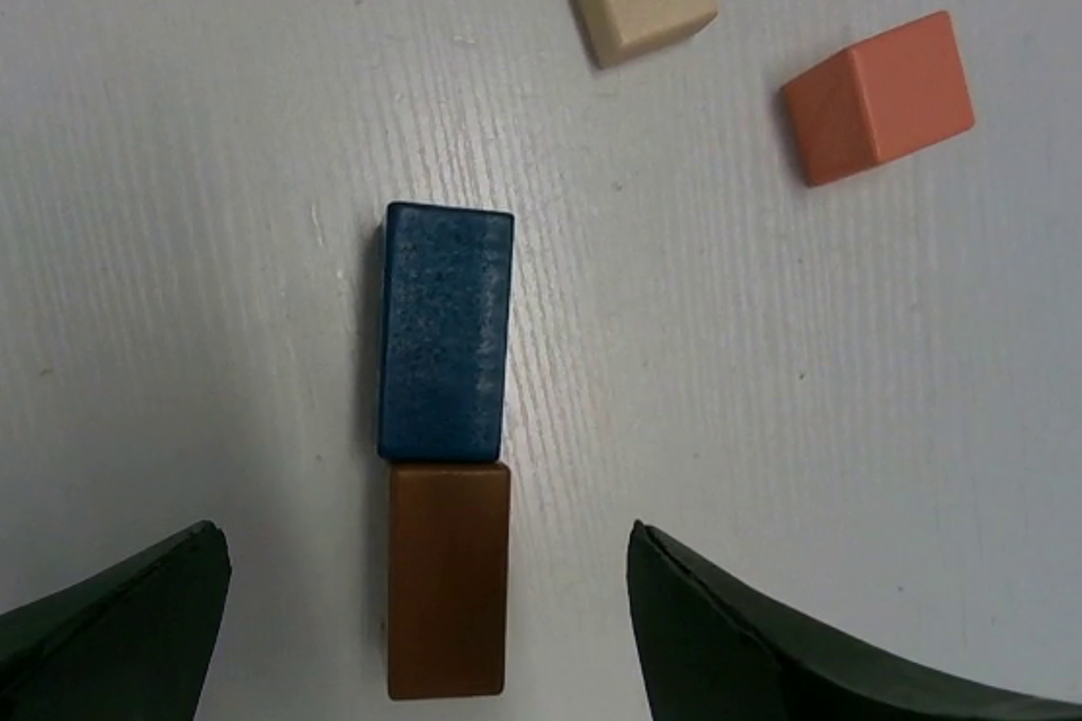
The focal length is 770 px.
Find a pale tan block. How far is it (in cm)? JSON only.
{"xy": [638, 16], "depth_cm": 19.0}
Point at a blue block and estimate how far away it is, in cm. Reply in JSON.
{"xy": [447, 258], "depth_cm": 17.7}
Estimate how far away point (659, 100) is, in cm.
20.8
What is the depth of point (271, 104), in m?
0.193
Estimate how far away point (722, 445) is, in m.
0.225
